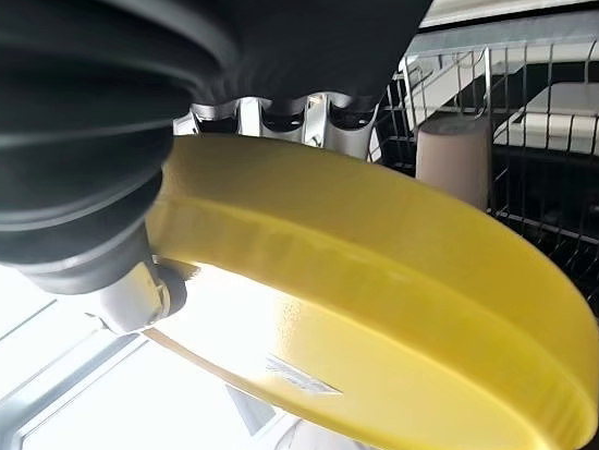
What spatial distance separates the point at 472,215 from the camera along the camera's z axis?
0.358 feet

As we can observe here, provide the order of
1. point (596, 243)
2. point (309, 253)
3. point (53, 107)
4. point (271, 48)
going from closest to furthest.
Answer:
1. point (53, 107)
2. point (271, 48)
3. point (309, 253)
4. point (596, 243)

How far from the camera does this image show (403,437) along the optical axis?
0.21 metres

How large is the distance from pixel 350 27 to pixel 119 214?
0.06 meters

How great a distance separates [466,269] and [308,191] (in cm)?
4.8

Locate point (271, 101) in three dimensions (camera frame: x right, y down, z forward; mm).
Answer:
(-10, -45, 126)

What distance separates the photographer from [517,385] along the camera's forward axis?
0.10 metres

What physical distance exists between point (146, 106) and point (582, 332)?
14.2cm

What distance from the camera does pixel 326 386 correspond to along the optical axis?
7.56 inches

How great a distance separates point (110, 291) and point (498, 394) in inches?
4.13

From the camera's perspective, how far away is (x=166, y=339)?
0.23 m

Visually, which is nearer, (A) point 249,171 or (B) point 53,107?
(B) point 53,107

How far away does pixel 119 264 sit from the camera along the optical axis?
0.07 meters

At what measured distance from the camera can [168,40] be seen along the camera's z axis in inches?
2.10

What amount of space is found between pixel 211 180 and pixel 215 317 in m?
0.08

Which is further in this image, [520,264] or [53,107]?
[520,264]

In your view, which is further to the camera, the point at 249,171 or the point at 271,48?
the point at 249,171

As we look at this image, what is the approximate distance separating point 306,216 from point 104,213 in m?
0.05

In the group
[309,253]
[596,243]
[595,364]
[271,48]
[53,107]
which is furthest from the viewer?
[596,243]

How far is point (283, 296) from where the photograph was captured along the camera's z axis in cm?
9.4

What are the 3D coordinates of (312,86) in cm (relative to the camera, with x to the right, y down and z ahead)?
(0.3, -3.5, 9.0)

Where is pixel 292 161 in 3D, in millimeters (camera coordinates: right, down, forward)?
(-2, -19, 105)

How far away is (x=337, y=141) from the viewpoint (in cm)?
14.6
